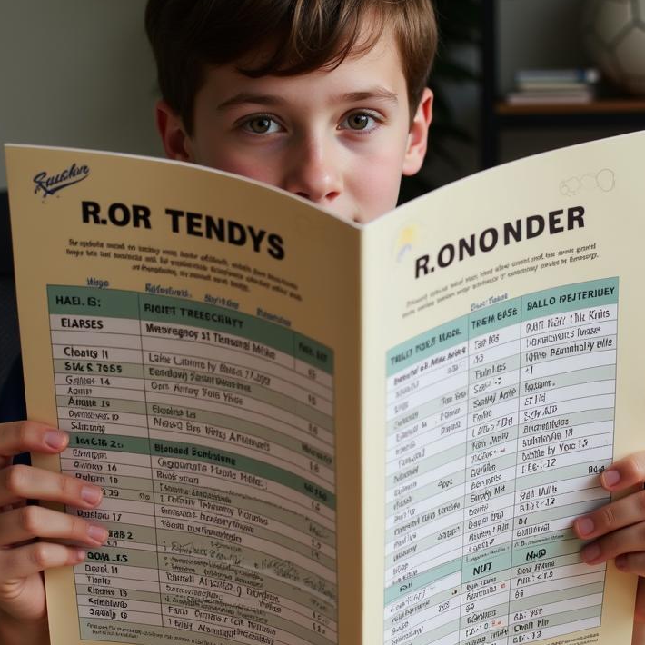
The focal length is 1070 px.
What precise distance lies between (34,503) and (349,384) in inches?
9.5

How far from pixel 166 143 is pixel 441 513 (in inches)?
20.6

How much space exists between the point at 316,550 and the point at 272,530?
0.03 meters

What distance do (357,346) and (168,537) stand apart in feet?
0.63

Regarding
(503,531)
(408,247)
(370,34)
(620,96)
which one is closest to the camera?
(408,247)

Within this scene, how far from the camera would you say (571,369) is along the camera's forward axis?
64 centimetres

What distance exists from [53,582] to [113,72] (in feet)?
6.21

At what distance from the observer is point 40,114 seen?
2422 millimetres

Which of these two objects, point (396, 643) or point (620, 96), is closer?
point (396, 643)

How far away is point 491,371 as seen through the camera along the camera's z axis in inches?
24.0

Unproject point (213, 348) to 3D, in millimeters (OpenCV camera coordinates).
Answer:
(-61, 14, 593)

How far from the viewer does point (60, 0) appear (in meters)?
2.36

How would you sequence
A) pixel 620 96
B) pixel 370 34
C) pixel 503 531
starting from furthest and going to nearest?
pixel 620 96 → pixel 370 34 → pixel 503 531

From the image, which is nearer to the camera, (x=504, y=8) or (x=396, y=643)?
(x=396, y=643)

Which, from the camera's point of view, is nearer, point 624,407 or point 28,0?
point 624,407

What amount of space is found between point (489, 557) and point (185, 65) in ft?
1.62

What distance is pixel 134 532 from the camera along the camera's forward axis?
2.12 feet

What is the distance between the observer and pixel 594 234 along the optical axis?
62cm

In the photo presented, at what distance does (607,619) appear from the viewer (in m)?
0.68

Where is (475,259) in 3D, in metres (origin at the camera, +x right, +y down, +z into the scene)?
(0.08, -0.03, 0.58)

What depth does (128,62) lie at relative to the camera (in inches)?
93.4

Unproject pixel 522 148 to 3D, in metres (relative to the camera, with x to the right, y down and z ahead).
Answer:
(0.43, -0.38, 2.29)

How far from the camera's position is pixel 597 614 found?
68 cm
